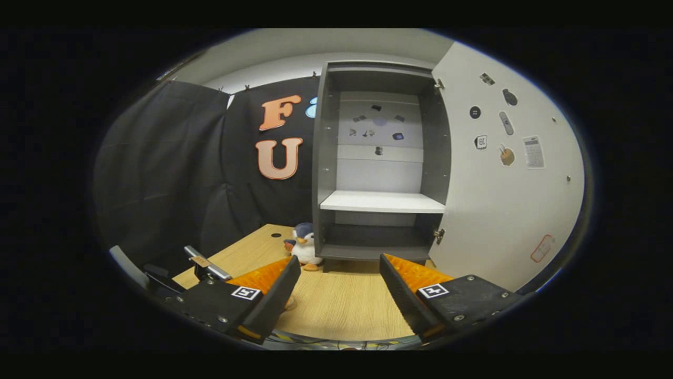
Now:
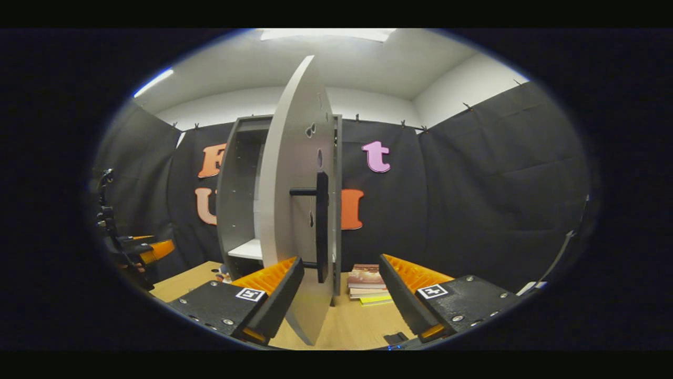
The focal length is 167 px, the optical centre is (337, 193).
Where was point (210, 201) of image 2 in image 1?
[277, 153]
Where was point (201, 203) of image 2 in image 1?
[263, 157]
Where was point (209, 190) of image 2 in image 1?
[274, 142]
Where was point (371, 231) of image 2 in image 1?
hidden
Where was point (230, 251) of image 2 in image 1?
[323, 204]
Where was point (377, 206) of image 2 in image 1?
hidden
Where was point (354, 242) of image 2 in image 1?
hidden
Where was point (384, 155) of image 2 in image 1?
hidden
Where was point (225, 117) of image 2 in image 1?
[275, 75]
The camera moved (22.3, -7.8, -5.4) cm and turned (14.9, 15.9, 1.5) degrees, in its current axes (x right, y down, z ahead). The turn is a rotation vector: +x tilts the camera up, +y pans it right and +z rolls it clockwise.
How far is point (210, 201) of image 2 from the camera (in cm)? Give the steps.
Match in image 1: (277, 153)
Lens distortion: too large to triangulate
Depth: about 83.2 cm
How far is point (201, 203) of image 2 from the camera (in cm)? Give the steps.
Match in image 1: (263, 157)
Lens distortion: too large to triangulate
Depth: about 81.7 cm
